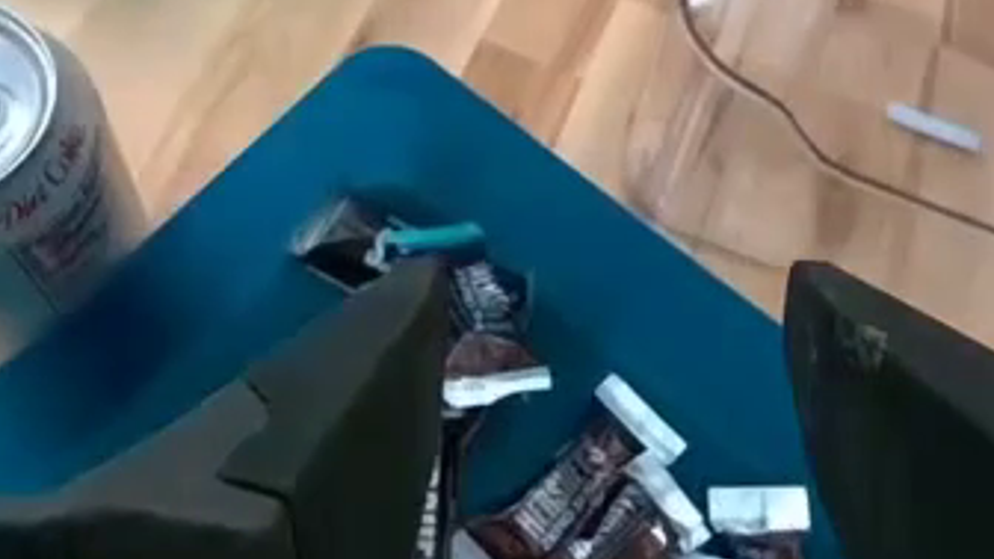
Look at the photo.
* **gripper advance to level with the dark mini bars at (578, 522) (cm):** 13
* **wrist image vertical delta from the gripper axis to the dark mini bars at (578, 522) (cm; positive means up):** -15
